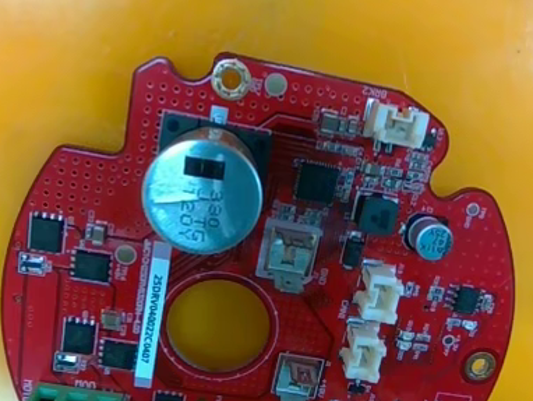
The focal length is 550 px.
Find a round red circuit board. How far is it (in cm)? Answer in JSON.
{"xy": [463, 302], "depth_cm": 9.8}
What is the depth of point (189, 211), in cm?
7.3
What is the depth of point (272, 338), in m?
0.099
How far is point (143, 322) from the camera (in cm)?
9.6
